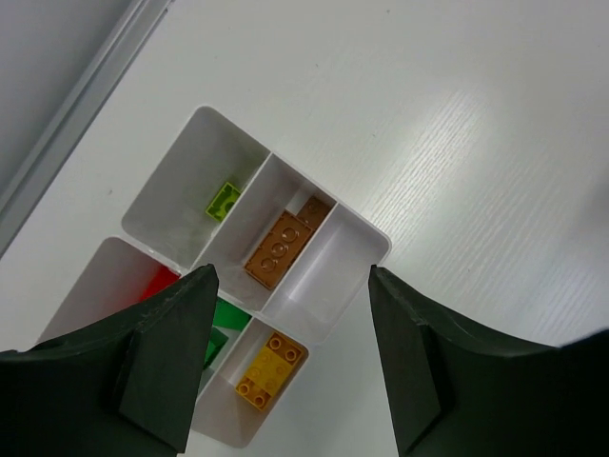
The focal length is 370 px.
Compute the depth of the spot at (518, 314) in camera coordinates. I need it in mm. 311 mm
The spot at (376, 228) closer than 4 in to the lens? no
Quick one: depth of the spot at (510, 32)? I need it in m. 0.330 m
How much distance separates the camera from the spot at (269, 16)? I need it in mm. 364 mm
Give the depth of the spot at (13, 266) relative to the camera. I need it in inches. 15.1 in
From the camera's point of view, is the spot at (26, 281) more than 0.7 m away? no
